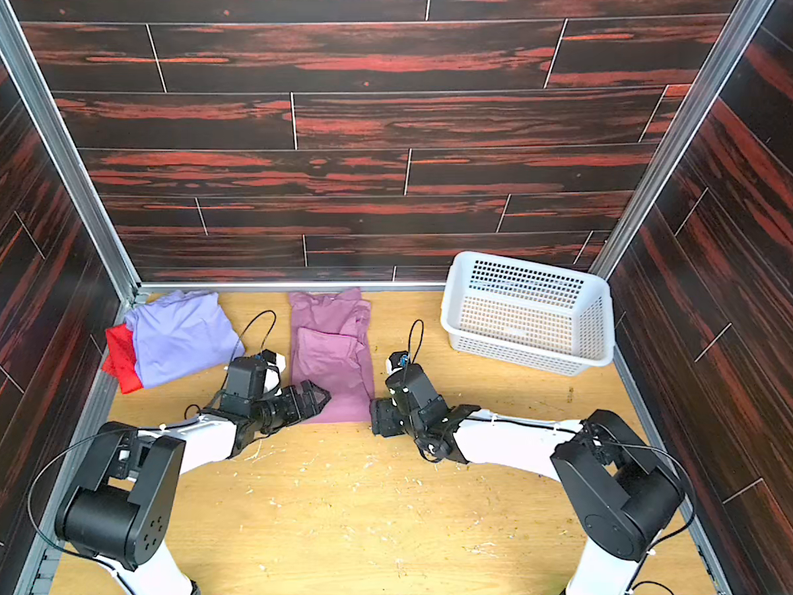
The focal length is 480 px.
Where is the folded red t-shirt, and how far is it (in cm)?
(119, 358), 105.7 cm
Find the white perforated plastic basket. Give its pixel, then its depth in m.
(533, 315), 1.161 m
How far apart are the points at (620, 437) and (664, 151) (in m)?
0.721
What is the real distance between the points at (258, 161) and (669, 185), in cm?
83.9
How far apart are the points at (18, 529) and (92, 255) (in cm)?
58.0
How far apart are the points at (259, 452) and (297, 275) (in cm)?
48.9
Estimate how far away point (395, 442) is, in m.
0.965
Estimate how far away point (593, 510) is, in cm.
49.0
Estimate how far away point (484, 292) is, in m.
1.195
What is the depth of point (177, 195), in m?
1.039
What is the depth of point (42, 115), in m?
0.881
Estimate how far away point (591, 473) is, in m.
0.487
